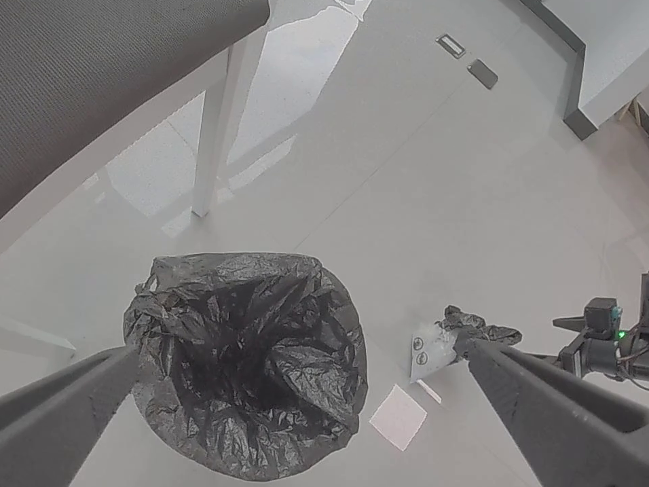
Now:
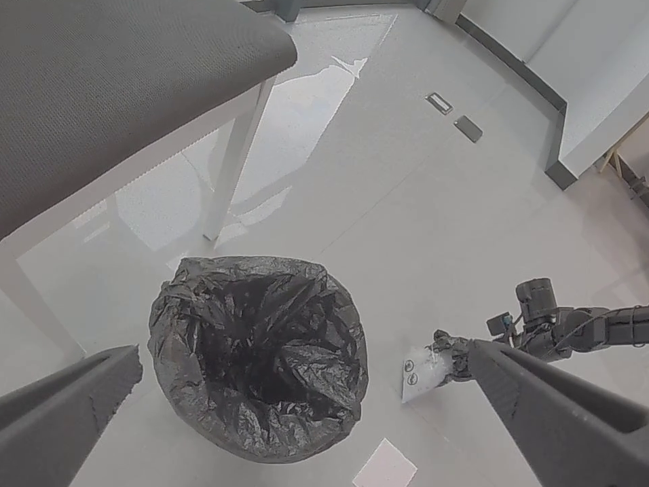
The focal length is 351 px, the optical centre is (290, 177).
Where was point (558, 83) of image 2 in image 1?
[576, 24]
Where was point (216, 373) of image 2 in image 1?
[205, 380]
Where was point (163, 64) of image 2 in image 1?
[79, 50]
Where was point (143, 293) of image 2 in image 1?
[131, 282]
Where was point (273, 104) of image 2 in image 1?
[272, 50]
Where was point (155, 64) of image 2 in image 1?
[68, 53]
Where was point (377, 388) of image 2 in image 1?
[383, 367]
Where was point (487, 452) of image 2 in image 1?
[495, 427]
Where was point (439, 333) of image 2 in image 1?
[451, 309]
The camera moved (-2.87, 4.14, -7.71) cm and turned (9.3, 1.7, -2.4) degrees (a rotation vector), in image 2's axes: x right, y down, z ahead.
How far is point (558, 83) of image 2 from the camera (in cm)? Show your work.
Same point in image 1: (576, 24)
Lens distortion: too large to triangulate
Depth ≈ 217.5 cm
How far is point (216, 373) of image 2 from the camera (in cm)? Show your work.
Same point in image 1: (205, 380)
Lens distortion: too large to triangulate
Depth ≈ 38.6 cm
